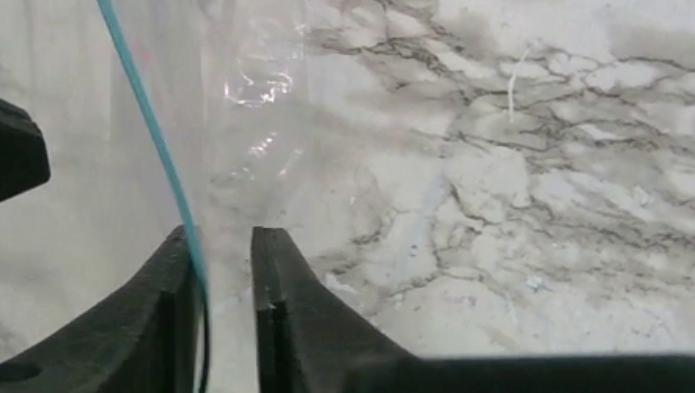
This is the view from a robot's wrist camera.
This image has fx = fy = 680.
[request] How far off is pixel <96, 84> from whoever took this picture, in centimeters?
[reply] 38 centimeters
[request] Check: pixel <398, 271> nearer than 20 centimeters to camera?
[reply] no
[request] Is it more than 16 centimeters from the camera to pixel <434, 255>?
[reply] yes
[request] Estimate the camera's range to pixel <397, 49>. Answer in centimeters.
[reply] 37 centimeters
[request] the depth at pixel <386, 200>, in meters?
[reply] 0.36 meters
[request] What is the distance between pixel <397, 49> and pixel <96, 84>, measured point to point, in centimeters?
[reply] 17 centimeters
